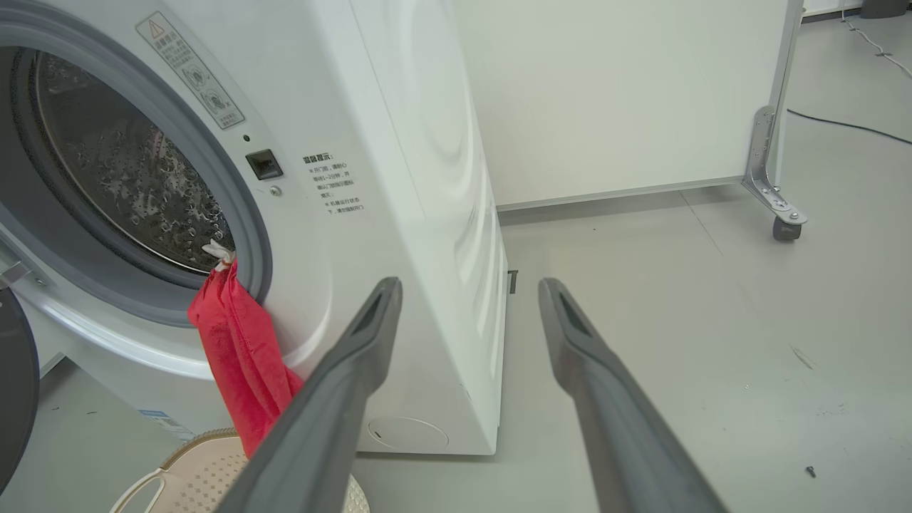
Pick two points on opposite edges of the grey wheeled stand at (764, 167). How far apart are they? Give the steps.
Physical span ~ 24.2 cm
Edges: (753, 126), (786, 240)
Apparent span = sqrt((786 - 753)**2 + (240 - 126)**2) = 119 px
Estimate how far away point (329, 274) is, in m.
0.289
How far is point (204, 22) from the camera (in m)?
0.184
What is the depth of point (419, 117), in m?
0.308
